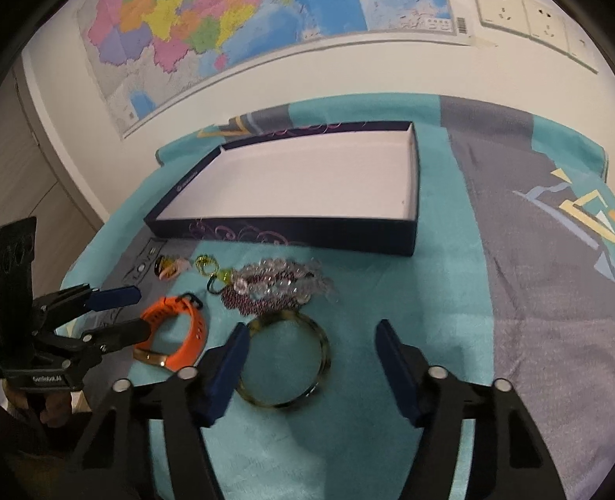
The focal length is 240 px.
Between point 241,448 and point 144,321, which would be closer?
point 241,448

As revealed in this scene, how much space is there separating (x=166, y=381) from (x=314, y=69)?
0.436m

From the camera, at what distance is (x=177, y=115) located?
1.510 feet

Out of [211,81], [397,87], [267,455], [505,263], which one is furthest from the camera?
[211,81]

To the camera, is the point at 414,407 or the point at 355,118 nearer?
the point at 414,407

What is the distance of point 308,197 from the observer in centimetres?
22.5

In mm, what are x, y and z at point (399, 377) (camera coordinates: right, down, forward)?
(33, 46, 73)

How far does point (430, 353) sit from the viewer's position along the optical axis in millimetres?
105

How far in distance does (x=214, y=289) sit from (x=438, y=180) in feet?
0.728

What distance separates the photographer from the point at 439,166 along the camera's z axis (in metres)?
0.211

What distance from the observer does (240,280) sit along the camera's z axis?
6.70 inches

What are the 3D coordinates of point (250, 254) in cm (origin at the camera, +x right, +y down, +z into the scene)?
(-4.7, 0.3, 19.4)

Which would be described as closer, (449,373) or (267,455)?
(449,373)

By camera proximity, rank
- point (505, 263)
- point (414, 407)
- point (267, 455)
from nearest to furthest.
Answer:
1. point (414, 407)
2. point (267, 455)
3. point (505, 263)

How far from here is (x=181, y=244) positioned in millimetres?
238

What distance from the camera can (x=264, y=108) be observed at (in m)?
0.401

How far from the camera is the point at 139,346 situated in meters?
0.143

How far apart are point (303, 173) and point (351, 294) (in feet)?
0.539

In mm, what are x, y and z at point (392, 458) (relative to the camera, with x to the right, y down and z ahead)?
(39, 96, 74)

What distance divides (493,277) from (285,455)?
0.162 meters

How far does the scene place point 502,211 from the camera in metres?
0.151

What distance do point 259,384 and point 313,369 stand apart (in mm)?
33

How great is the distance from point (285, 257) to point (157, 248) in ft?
0.587
